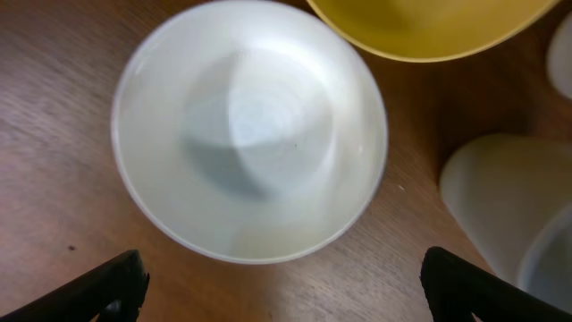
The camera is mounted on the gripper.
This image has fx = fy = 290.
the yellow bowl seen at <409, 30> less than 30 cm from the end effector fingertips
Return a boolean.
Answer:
true
